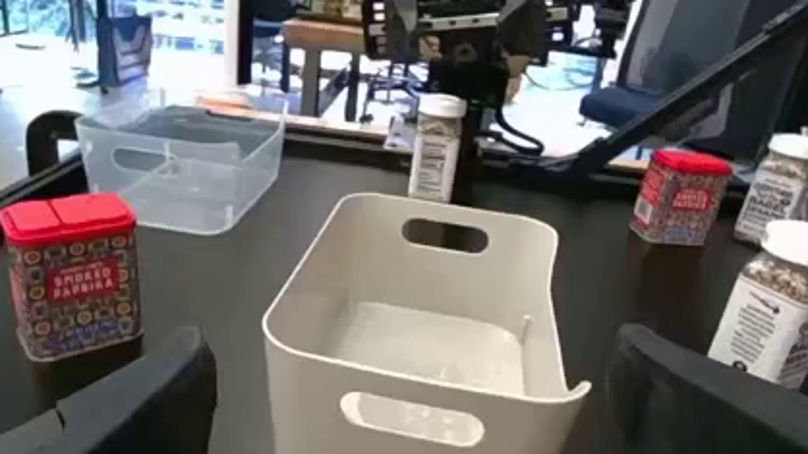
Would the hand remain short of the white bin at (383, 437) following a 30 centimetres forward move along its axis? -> No.
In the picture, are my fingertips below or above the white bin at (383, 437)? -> Above.
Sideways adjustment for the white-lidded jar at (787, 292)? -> 24.5 centimetres to the right.
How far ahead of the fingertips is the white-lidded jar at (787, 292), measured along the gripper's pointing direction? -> Roughly 24.0 centimetres.
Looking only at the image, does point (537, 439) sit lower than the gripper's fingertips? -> Yes.
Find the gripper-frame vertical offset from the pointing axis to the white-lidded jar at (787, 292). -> 9.2 centimetres down.
